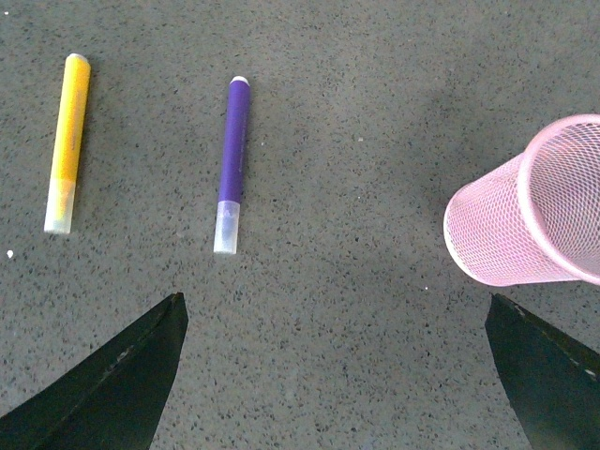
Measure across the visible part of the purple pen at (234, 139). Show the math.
True size ~ 12.9 cm
Edge pixels: (224, 252), (240, 77)
Size in the image = sqrt((240 - 224)**2 + (252 - 77)**2) = 176 px
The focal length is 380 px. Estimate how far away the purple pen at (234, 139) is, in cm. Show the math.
Depth = focal length * true size / size in the image = 380 * 12.9 / 176 = 27.9 cm
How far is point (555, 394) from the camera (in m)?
0.078
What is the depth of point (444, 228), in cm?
27.0
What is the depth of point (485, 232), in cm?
21.9
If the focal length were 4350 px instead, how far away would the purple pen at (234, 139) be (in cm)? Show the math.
Depth = focal length * true size / size in the image = 4350 * 12.9 / 176 = 318.8 cm
